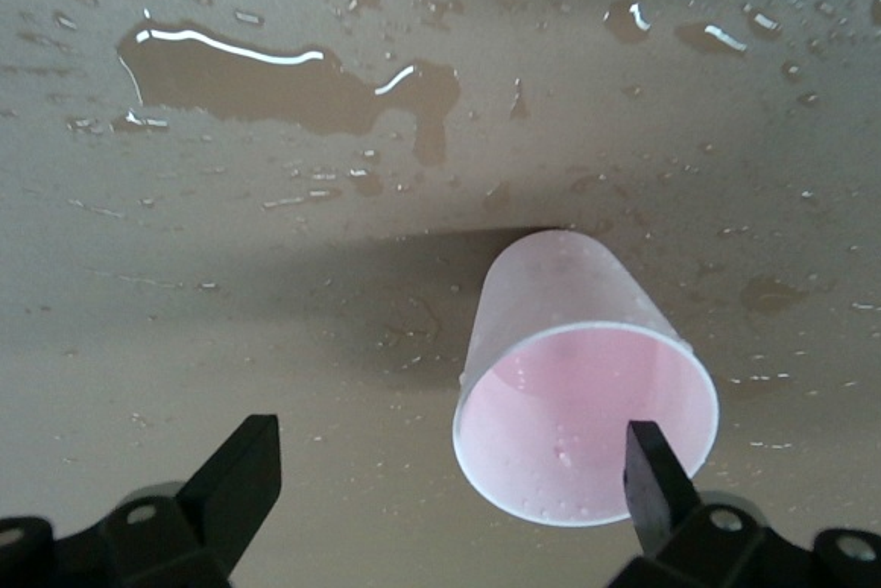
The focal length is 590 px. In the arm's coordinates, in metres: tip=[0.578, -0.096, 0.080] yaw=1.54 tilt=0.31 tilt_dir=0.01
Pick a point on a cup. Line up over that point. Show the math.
Cup: pixel (549, 421)
Going straight down, the gripper lands at: (454, 435)
Offset right in the picture ≈ 0.032 m
Offset up in the picture ≈ -0.028 m (as if seen from straight overhead; perspective puts the point's pixel above the landing spot)
Picture right, in the arm's axes = (cos(yaw), sin(yaw)) = (cos(1.54), sin(1.54)) = (0.031, 1.000)
Picture up, in the arm's axes = (-sin(yaw), cos(yaw)) = (-1.000, 0.031)
Move = offset right × picture right + offset up × picture up = 0.032 × (0.031, 1.000) + (-0.028) × (-1.000, 0.031) = (0.029, 0.031) m
Target = tip + move = (0.578, -0.096) + (0.029, 0.031) = (0.607, -0.065) m
Length of the move = √(0.029² + 0.031²) = 0.042 m
Lined up before moving (within 0.02 m)? 0.042 ≥ 0.02, so no
